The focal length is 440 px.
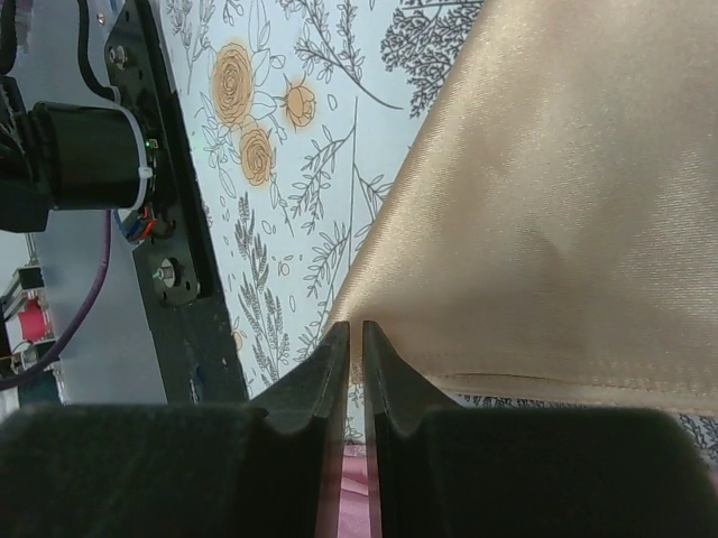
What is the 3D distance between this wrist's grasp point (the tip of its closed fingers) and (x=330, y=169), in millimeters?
69

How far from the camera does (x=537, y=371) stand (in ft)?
0.412

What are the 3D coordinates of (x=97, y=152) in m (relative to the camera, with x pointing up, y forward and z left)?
(0.069, 0.249, 0.149)

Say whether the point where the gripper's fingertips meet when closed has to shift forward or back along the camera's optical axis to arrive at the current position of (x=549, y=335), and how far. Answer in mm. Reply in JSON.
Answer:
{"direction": "back", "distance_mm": 26}

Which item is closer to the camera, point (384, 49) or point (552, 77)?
point (552, 77)

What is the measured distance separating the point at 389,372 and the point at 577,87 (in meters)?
0.083

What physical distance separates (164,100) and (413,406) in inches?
10.40

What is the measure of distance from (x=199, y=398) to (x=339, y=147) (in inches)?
8.35

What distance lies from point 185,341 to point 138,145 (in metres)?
0.131

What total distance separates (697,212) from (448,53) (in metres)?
0.082

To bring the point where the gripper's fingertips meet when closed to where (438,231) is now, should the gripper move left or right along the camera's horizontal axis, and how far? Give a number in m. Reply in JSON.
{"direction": "right", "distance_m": 0.026}

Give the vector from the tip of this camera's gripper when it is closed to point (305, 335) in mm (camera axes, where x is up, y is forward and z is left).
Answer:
(-10, 57, 24)

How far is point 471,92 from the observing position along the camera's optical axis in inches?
4.96

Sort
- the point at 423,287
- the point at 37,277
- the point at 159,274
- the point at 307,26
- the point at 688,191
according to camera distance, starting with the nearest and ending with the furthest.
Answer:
the point at 688,191
the point at 423,287
the point at 307,26
the point at 159,274
the point at 37,277

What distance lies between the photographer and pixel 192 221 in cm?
26.3

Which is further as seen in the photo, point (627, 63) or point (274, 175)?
point (274, 175)

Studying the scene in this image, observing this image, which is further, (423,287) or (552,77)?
(423,287)

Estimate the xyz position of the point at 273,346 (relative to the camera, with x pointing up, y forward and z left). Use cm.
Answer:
(-3.7, 22.6, 4.4)

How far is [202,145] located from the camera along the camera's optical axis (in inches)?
9.76

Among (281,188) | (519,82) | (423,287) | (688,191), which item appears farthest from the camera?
(281,188)

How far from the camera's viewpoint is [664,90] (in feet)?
0.315

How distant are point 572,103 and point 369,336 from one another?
0.081 meters

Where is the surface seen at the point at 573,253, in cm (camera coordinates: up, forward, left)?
(0.5, 11.4, -5.6)

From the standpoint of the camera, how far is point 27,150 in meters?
0.233

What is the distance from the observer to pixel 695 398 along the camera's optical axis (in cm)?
10.1

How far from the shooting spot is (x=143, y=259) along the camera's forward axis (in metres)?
0.335

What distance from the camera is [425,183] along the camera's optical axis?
0.463 ft
